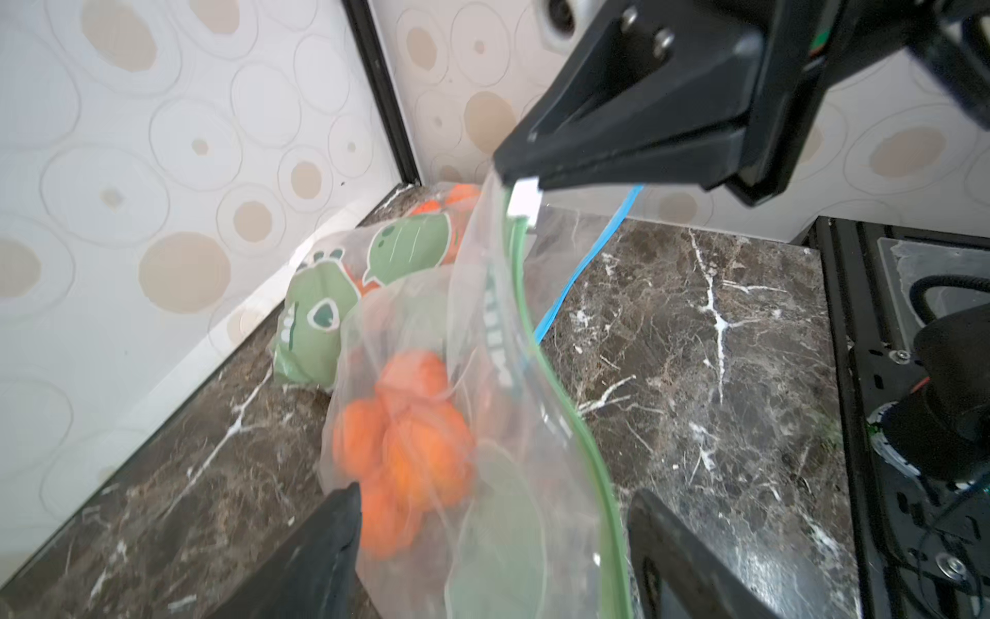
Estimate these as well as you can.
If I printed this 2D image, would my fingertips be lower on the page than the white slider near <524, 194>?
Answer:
yes
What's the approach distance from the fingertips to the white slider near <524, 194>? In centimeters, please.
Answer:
about 6.7 cm
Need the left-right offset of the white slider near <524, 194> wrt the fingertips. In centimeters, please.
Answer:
1.2 cm to the right
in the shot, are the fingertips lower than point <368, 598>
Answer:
no
